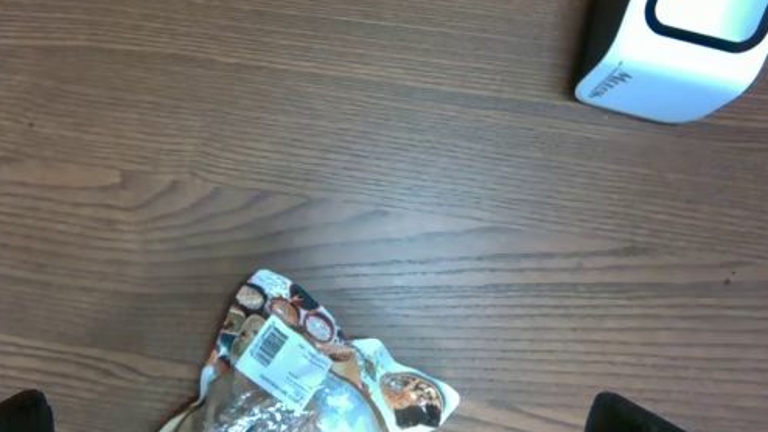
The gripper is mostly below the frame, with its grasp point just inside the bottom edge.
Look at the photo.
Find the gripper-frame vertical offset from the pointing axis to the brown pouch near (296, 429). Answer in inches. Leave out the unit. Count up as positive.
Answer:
-6.5
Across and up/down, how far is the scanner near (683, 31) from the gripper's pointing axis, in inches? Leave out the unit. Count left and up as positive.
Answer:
[-8.7, 2.1]
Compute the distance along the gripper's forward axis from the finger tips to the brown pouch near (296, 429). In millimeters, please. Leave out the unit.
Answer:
154
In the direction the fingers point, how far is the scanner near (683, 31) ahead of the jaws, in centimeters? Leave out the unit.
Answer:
25.2
